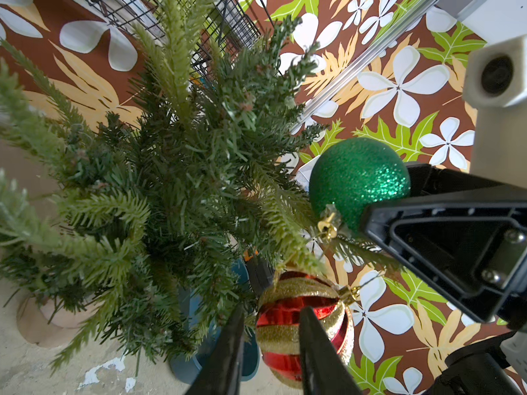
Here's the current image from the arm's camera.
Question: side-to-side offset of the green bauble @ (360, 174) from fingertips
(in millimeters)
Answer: right 45 mm

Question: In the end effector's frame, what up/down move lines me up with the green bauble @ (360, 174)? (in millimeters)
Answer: up 45 mm

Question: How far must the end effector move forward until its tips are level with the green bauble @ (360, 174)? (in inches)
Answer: ~1.7 in

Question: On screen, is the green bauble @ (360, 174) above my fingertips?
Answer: yes

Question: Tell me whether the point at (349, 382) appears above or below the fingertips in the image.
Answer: below

